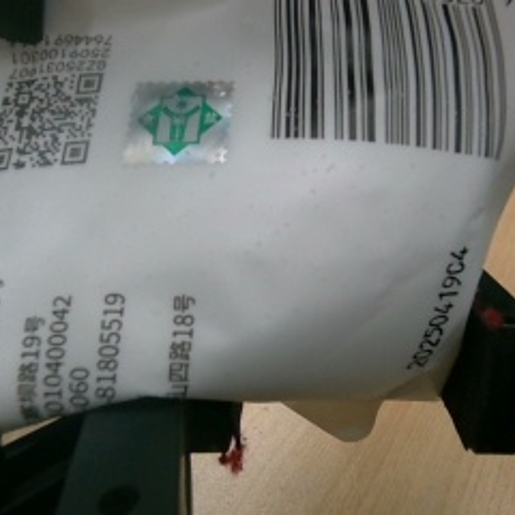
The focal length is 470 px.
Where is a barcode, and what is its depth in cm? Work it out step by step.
Pixel: (389, 69)
Endpoints: (275, 72), (502, 79)
Span in the image = √((502 − 275)² + (79 − 72)²) = 227 px
Real span ≈ 2.8 cm
Distance from the camera = focal length × real span ÷ span in the image = 470 × 2.8 ÷ 227 = 5.8 cm
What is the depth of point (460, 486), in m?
0.164
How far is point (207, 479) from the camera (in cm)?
16.6
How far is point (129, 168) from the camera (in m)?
0.055
